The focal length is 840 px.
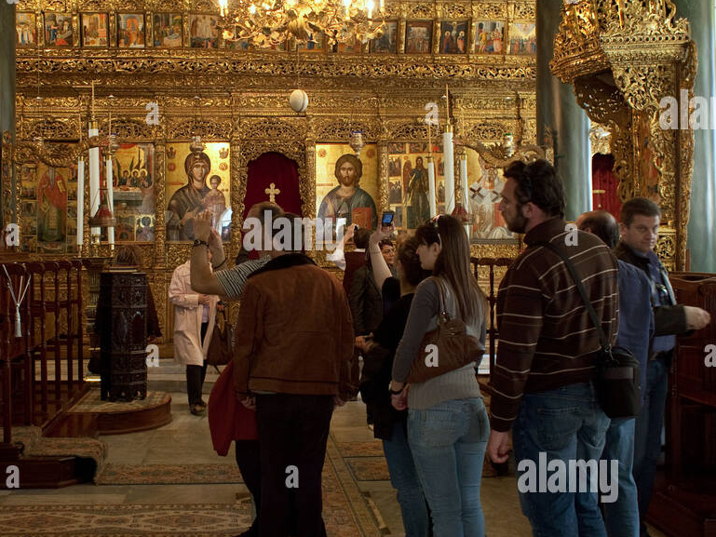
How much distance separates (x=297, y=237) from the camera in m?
4.02

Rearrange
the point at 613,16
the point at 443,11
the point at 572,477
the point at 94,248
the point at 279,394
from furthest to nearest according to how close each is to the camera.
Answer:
the point at 443,11 → the point at 94,248 → the point at 613,16 → the point at 279,394 → the point at 572,477

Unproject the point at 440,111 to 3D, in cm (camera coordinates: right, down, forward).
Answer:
(128, -245, 1330)

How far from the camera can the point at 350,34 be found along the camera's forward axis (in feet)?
30.0

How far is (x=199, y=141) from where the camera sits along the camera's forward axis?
12.8m

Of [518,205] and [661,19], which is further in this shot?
[661,19]

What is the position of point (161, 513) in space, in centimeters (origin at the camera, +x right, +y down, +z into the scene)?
(-117, 146, 493)

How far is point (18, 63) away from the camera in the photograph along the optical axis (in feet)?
40.0

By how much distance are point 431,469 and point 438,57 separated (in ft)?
34.9

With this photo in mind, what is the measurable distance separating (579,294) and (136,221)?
10560mm

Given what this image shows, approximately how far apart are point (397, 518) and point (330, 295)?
5.41ft

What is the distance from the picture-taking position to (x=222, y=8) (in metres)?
9.04

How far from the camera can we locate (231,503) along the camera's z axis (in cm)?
517

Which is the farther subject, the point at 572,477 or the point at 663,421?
the point at 663,421

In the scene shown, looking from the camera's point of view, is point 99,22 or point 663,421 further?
point 99,22

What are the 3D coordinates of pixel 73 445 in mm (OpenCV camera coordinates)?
(-2081, 1292, 5993)

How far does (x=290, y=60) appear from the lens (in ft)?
42.6

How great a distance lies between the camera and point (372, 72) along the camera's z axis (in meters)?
13.1

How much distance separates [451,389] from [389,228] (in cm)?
285

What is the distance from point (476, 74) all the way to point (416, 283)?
9.99 meters

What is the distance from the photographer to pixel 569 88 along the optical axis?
1099cm

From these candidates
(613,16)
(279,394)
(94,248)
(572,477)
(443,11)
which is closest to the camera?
(572,477)

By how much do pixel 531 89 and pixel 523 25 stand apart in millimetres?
989
